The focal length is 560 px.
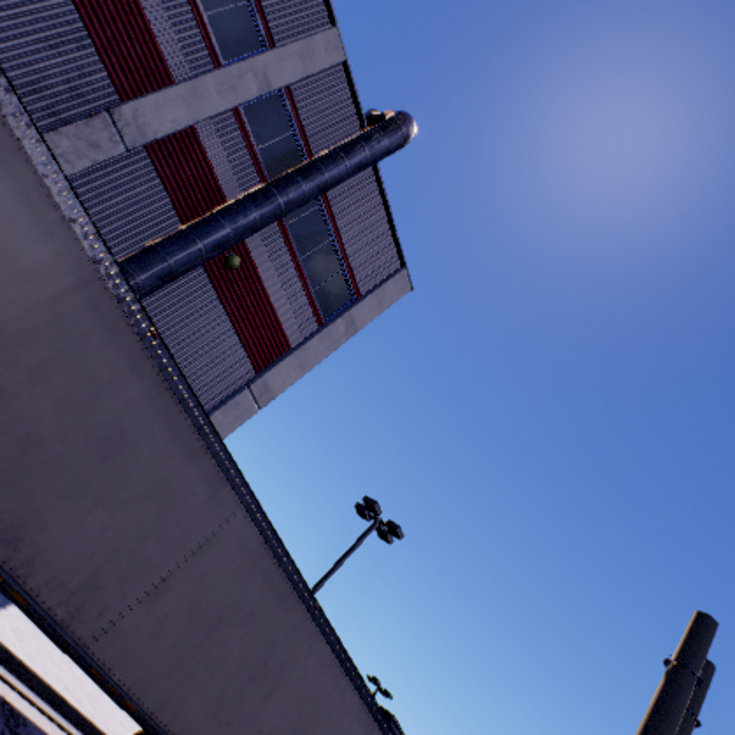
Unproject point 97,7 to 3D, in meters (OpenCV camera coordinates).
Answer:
(-5.96, -7.92, 12.17)

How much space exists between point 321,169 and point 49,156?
32.7ft

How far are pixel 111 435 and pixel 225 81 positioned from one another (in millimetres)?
11180

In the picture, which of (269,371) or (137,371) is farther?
(269,371)

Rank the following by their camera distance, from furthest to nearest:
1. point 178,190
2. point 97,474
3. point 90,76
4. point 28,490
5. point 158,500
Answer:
point 178,190
point 90,76
point 158,500
point 97,474
point 28,490

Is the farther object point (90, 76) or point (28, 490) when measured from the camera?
point (90, 76)

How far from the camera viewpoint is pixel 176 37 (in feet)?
44.1

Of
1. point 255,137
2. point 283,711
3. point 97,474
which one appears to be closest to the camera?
point 97,474

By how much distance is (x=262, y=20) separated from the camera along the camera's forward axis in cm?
1482

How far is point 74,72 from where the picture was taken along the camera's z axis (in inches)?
479

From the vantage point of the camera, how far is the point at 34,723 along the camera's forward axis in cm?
888

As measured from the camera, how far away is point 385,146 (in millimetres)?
16291

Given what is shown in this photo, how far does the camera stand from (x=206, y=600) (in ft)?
26.5

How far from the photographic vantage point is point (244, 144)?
15273mm

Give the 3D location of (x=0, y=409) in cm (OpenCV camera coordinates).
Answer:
(-379, 42, 588)

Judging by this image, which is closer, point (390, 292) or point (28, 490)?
point (28, 490)

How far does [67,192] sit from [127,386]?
2.25 meters

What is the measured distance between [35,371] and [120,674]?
13.5 ft

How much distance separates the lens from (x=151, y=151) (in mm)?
13641

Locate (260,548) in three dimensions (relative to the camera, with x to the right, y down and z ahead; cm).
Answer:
(-162, 269, 855)

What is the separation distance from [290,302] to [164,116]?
246 inches

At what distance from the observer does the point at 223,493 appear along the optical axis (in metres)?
7.92

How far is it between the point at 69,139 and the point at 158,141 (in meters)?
2.12
